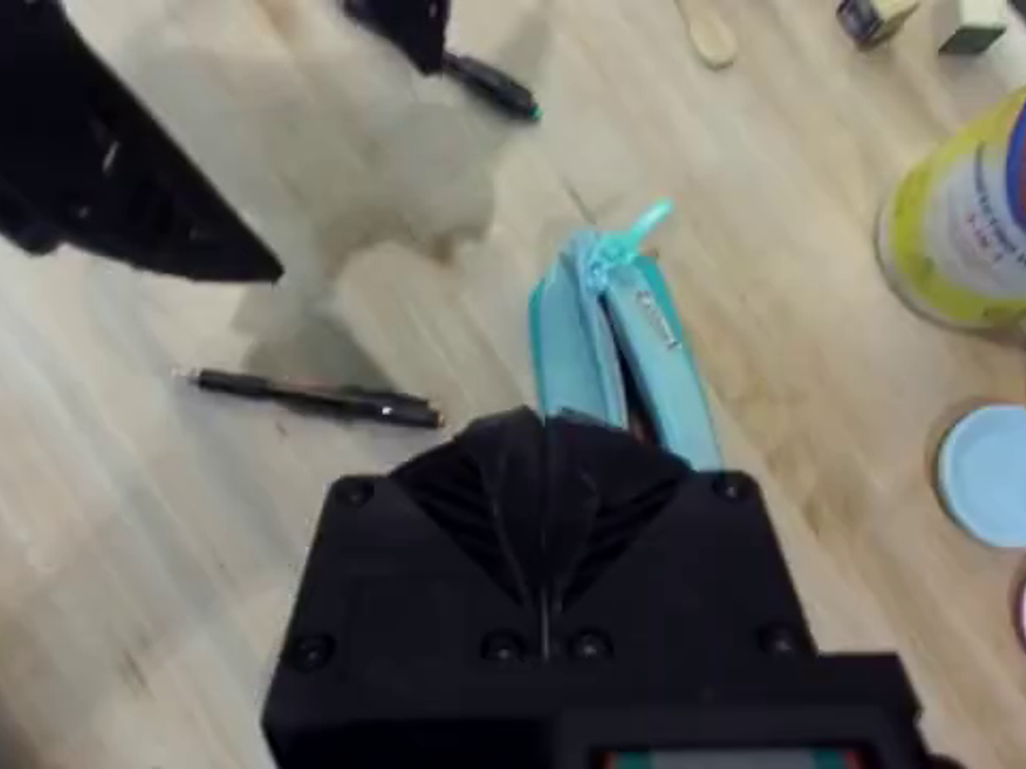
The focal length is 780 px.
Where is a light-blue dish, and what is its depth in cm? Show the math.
Pixel: (1005, 460)
Endpoints: (1005, 406), (1005, 547)
Size in pixels = 547 − 406 = 141 px
True size ≈ 7.9 cm
Depth = focal length × true size / size in pixels = 780 × 7.9 / 141 = 43.7 cm
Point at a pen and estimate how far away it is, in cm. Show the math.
Pixel: (402, 409)
Endpoints: (192, 382), (442, 414)
Size in pixels = √((442 − 192)² + (414 − 382)²) = 252 px
True size ≈ 13.2 cm
Depth = focal length × true size / size in pixels = 780 × 13.2 / 252 = 40.9 cm
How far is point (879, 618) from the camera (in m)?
0.433
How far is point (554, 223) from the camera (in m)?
0.451
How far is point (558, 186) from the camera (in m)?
0.455
